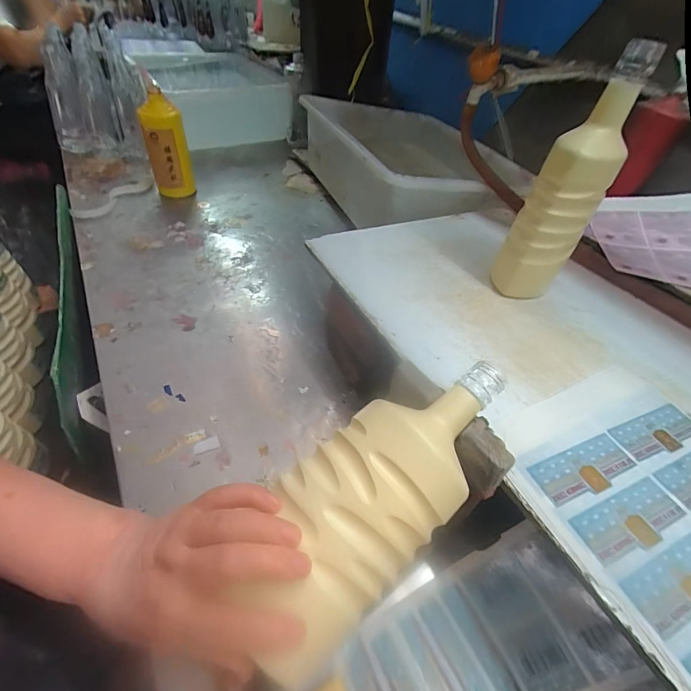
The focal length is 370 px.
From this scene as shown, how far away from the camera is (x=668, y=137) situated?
1.902 ft

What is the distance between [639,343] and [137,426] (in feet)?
1.93

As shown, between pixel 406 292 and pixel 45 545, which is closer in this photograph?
pixel 45 545

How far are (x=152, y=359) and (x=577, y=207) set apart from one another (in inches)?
21.39

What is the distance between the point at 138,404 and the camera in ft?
1.46

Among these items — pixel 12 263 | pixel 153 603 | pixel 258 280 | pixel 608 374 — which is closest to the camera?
pixel 153 603

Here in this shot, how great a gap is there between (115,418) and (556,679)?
0.48m

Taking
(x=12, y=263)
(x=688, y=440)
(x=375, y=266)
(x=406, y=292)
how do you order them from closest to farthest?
(x=688, y=440), (x=406, y=292), (x=375, y=266), (x=12, y=263)

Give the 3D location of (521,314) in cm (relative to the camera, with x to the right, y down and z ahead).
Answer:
(21.7, -3.8, 45.4)

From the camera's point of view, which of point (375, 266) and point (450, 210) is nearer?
point (375, 266)

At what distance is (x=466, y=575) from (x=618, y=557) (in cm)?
12.2

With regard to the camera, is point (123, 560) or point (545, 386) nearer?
point (123, 560)

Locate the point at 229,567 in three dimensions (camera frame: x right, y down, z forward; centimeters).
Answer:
(-6.8, 13.0, 21.5)

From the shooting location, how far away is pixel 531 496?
0.924 ft

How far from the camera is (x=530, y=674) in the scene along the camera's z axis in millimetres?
279

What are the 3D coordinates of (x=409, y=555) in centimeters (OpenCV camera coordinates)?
(4.3, 14.3, 25.0)

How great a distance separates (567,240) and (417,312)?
0.19 meters

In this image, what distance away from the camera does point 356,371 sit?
1.540ft

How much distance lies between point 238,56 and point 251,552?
101.0 cm

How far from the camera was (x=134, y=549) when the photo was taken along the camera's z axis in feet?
0.81

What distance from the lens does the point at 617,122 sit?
36.7 centimetres

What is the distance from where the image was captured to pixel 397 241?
0.55 metres

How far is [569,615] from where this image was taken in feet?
0.90
